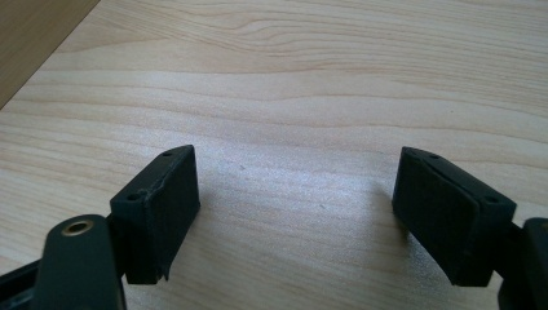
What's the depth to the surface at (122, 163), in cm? about 11 cm
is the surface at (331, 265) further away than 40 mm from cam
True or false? true
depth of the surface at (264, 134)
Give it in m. about 0.12 m
